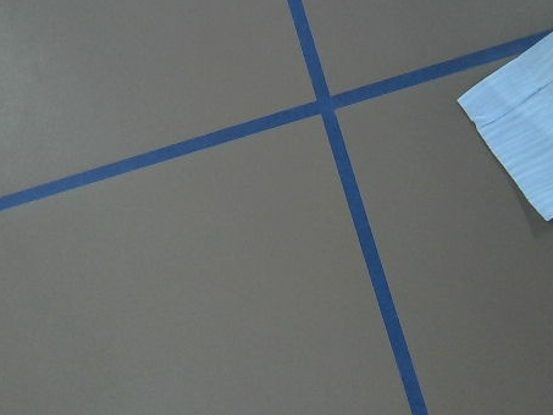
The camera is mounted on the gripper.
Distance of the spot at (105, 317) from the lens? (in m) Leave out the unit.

0.41

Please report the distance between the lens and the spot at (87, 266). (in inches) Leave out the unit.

16

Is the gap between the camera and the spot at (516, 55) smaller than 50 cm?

yep

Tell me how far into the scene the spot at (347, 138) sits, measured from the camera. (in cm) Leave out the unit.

40

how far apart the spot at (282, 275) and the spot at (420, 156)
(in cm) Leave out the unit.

13

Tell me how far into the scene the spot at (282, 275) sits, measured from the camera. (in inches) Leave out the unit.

16

